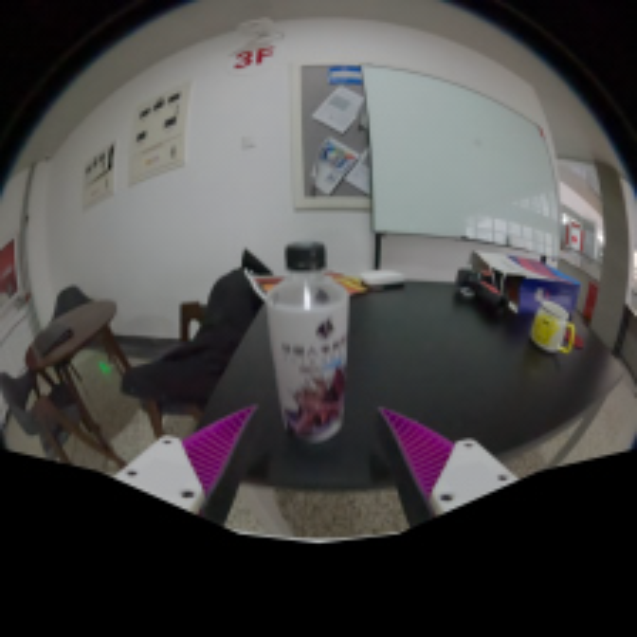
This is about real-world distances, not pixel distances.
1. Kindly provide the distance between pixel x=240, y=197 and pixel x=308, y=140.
roughly 523mm
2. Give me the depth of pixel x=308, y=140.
The camera is 1124mm from pixel x=308, y=140.
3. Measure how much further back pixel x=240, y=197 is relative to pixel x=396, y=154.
Looks like 484mm.
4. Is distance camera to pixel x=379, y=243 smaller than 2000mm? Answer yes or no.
Yes
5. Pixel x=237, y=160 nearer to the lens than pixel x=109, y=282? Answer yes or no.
Yes
